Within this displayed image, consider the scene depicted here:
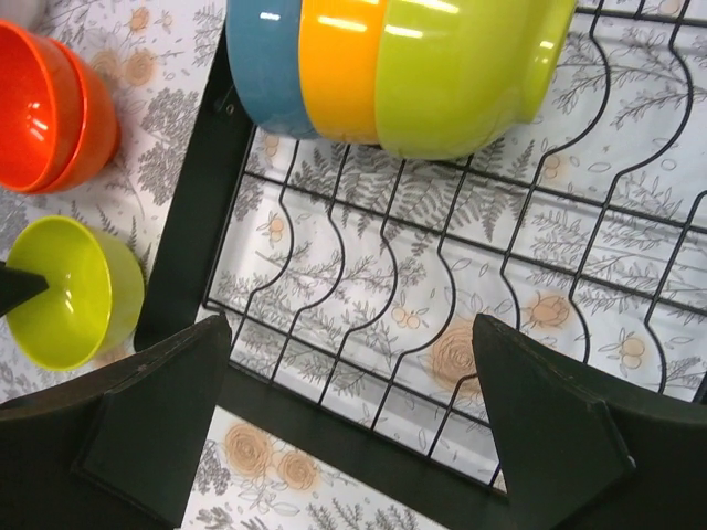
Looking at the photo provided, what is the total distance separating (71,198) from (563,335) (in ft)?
1.309

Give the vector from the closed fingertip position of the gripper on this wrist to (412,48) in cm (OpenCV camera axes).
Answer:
(2.3, -9.9, 0.7)

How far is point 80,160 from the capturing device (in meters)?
0.299

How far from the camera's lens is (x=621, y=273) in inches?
9.01

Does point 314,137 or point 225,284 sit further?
point 225,284

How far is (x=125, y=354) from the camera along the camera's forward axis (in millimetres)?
355

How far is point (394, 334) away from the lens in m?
0.273

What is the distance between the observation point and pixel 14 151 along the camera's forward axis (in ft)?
1.072

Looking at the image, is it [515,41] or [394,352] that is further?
[394,352]

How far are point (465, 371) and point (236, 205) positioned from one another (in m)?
0.193

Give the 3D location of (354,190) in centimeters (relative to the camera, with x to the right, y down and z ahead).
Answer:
(0.0, -5.1, 28.2)

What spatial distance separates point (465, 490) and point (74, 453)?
0.668 feet

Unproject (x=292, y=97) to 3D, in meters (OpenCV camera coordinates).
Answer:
(-0.027, -0.076, 0.191)

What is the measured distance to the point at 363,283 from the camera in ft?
0.920

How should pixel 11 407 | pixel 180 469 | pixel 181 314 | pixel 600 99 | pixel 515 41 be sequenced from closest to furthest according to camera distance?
pixel 11 407 < pixel 180 469 < pixel 515 41 < pixel 600 99 < pixel 181 314

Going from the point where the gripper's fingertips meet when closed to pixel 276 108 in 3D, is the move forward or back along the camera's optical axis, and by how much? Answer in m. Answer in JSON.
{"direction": "forward", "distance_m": 0.049}

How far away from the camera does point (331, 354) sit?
286mm

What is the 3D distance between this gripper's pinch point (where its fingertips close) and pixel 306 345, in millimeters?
151

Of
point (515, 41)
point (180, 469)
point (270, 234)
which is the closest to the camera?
point (180, 469)

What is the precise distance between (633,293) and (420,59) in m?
0.150

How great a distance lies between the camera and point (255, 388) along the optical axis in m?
0.264

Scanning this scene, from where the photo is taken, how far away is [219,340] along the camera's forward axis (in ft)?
0.453

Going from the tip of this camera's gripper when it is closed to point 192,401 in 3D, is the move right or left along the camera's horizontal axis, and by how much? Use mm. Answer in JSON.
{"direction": "left", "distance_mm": 42}

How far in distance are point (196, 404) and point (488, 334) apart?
0.087 meters

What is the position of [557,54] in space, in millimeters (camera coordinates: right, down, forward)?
(78, -82, 164)

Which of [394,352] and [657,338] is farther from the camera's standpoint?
[394,352]

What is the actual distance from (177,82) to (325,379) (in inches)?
9.86
